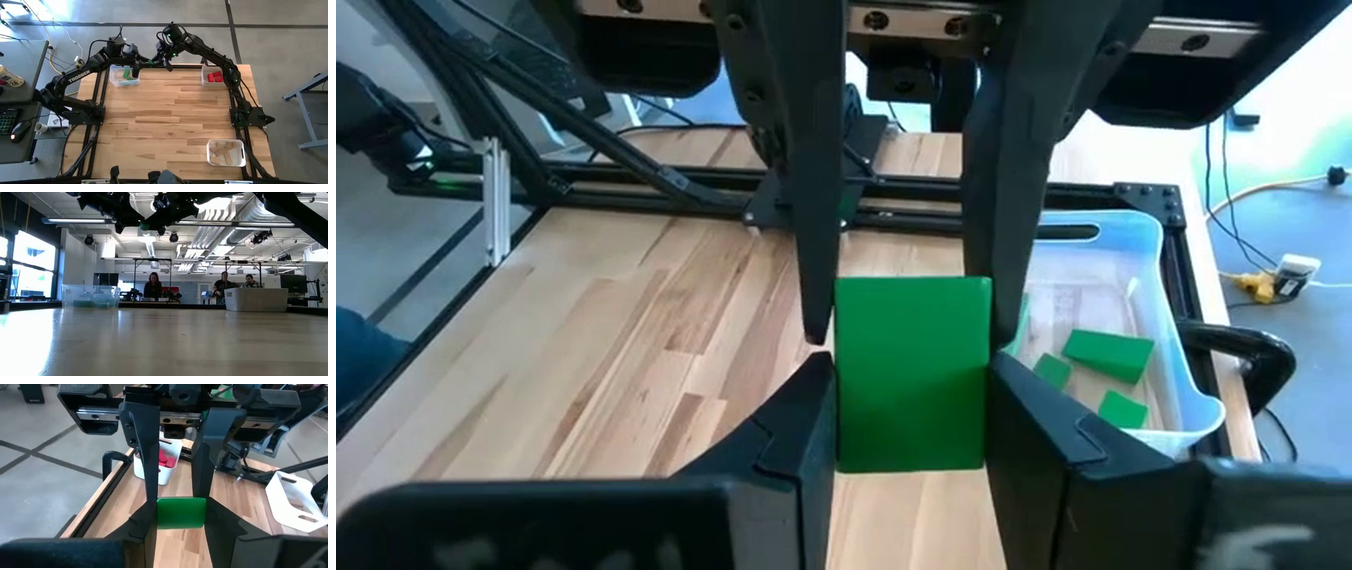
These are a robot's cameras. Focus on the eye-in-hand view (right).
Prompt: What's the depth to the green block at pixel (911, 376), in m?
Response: The green block at pixel (911, 376) appears at a camera distance of 0.097 metres.

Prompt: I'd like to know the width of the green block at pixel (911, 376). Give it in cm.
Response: From the image, the width of the green block at pixel (911, 376) is estimated at 2.8 centimetres.

